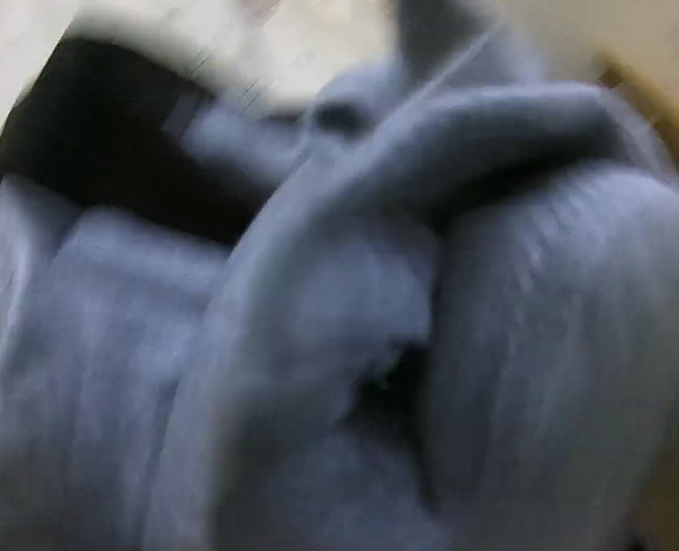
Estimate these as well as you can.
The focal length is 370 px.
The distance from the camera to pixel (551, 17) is 45 cm.
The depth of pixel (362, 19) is 38 cm.
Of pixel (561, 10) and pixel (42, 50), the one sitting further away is pixel (561, 10).
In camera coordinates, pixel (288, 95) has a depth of 24 cm.
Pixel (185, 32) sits 21 cm from the camera.
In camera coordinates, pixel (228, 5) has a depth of 26 cm.
